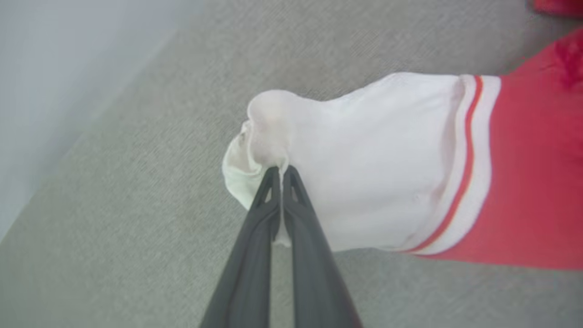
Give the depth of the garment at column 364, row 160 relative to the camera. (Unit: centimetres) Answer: 14.3 cm
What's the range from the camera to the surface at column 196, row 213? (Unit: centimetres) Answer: 18.2 cm
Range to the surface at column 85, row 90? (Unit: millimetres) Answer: 345 mm
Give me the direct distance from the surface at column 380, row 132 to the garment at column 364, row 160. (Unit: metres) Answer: 0.022 m
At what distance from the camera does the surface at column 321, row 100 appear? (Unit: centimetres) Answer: 16.9 cm
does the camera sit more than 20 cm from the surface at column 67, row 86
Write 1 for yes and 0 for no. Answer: 1
